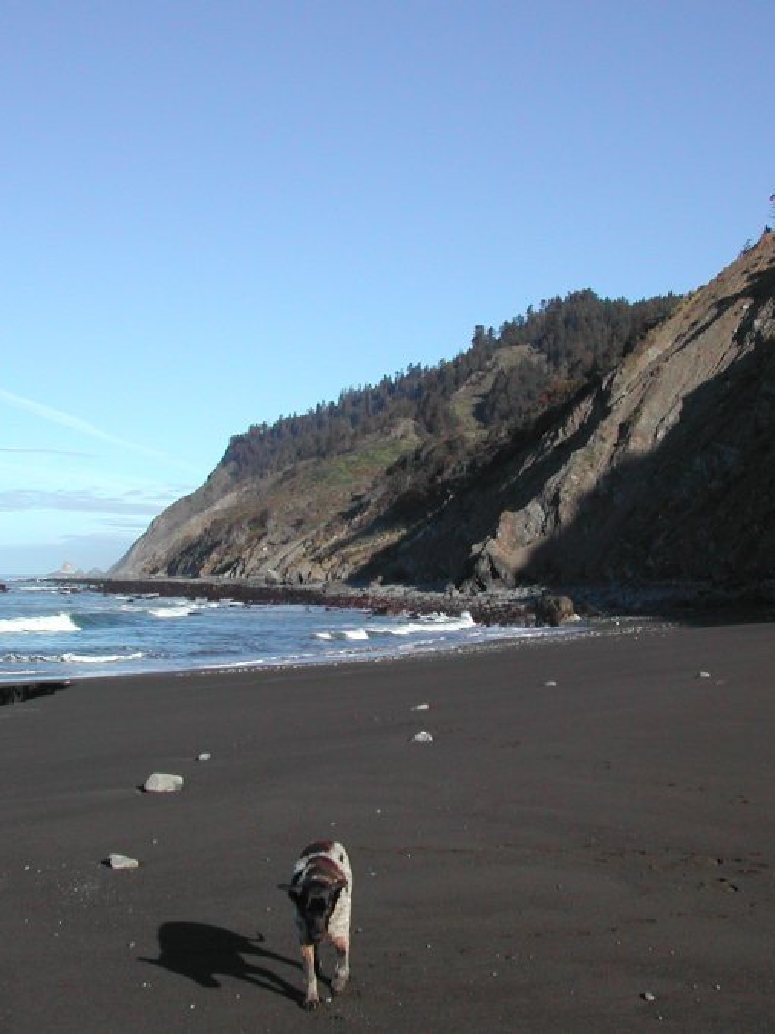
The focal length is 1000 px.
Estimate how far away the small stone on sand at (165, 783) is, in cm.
814.8
